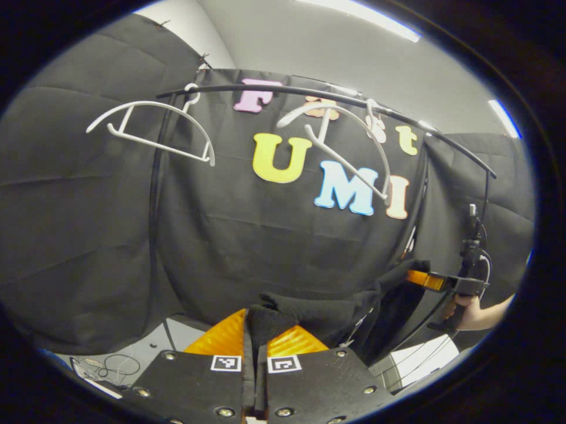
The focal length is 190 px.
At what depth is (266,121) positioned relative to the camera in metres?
0.957

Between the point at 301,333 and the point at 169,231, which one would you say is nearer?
the point at 301,333

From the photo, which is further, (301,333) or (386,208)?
(386,208)

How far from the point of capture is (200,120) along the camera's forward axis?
0.908 metres

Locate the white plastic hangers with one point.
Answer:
[153,126]

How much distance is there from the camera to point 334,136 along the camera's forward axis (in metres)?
0.971

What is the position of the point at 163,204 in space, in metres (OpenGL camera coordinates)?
(-0.663, 0.053, -0.896)

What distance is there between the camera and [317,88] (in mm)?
976

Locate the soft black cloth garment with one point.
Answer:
[324,315]

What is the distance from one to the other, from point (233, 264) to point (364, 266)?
2.238 ft

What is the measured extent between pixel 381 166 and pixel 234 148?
800 millimetres

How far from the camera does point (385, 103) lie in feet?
2.870

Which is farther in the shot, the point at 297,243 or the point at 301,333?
the point at 297,243

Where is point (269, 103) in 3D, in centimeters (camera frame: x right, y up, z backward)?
(-5.4, 73.0, -95.2)

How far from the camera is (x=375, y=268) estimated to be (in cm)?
87.2

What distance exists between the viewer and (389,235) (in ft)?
2.879

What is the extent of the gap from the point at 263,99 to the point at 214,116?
310 mm

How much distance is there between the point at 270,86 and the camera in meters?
0.271

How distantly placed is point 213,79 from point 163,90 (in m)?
0.389
